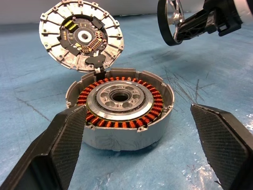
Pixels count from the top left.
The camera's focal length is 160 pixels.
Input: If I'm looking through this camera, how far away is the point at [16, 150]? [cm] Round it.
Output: 13 cm
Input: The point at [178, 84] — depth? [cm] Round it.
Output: 21 cm
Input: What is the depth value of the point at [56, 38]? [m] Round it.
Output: 0.16 m
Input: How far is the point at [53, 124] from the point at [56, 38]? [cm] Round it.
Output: 13 cm
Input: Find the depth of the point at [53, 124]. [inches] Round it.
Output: 3 in
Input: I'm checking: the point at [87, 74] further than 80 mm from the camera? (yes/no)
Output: Yes
